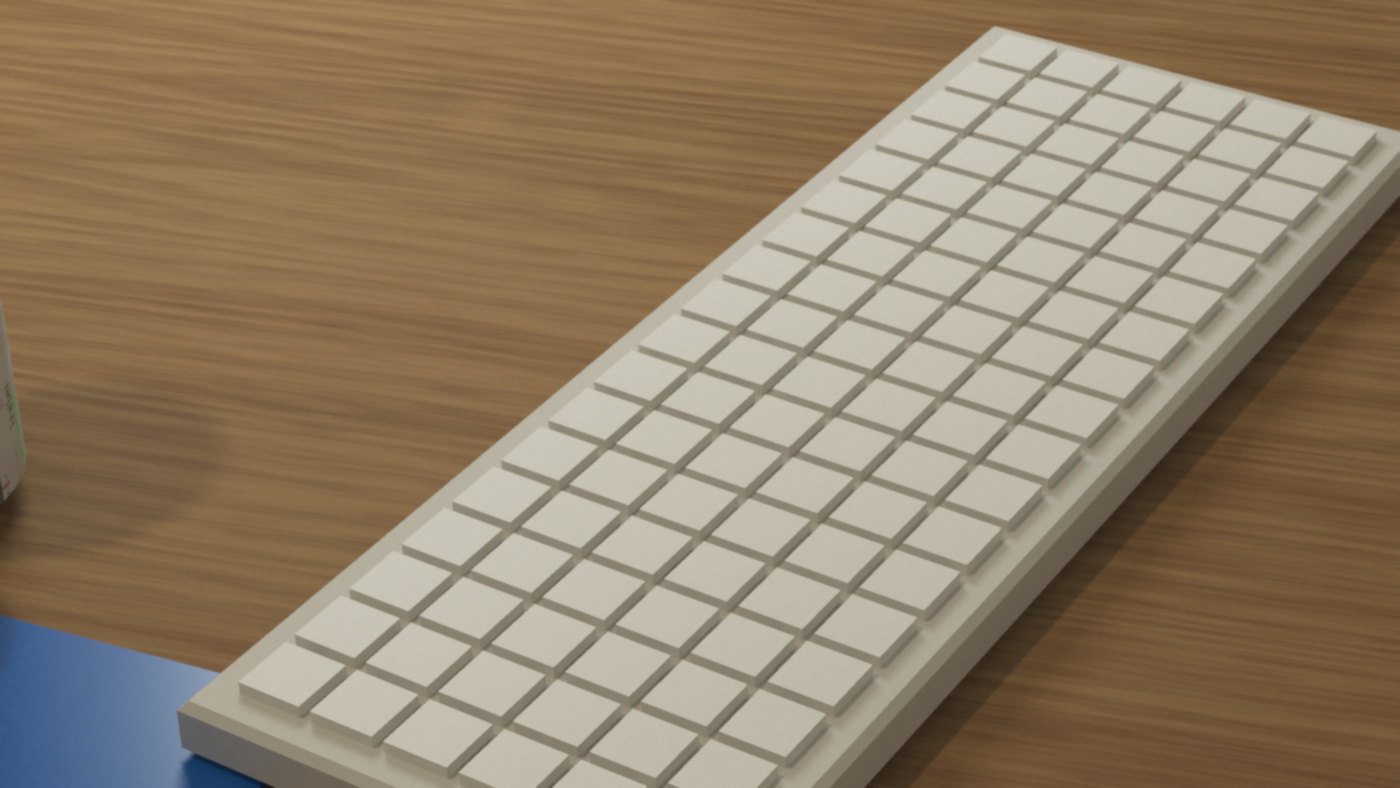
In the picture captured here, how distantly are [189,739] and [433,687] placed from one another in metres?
0.05

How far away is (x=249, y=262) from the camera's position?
0.88 m

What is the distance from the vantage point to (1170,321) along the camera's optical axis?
81.1 centimetres

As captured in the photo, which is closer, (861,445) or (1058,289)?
(861,445)

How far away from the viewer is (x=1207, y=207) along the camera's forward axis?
0.85 metres

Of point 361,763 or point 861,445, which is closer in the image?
point 361,763

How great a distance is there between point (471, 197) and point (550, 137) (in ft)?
0.12

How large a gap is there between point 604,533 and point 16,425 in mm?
145

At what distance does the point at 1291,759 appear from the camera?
2.298 feet

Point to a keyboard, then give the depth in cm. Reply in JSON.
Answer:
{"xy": [824, 450], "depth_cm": 76.6}

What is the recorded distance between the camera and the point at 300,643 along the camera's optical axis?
28.10 inches

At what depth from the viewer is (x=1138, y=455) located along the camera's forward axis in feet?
2.54

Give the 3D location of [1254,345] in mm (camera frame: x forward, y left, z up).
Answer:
(820, -136, 12)

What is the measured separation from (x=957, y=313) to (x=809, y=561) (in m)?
0.11

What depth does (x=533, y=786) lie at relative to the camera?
67.0cm

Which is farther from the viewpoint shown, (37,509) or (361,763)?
(37,509)

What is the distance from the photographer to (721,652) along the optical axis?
705 millimetres

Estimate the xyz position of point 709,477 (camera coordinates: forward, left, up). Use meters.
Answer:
(0.759, -0.002, -0.019)
